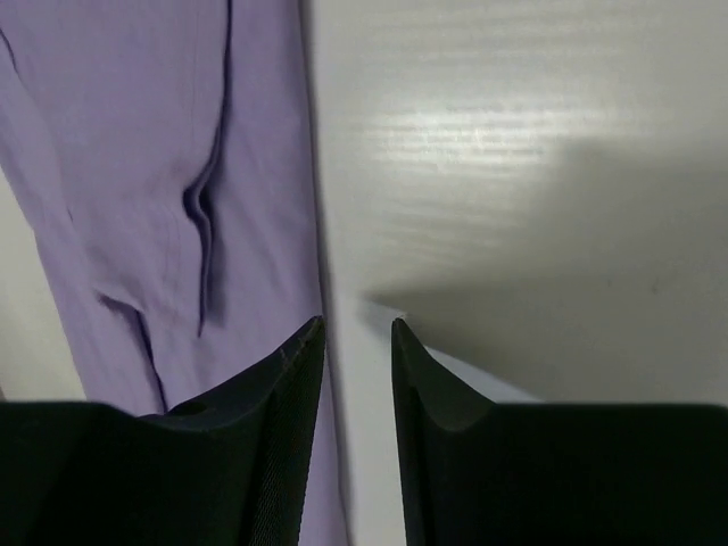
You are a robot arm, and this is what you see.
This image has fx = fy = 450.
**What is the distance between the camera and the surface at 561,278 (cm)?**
approximately 11.3 centimeters

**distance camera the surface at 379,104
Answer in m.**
approximately 0.127 meters

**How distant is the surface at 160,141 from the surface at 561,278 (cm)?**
approximately 16.8 centimeters

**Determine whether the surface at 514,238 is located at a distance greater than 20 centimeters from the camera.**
no

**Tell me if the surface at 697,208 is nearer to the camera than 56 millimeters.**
no

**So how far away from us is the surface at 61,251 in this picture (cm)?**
approximately 28.5 centimeters

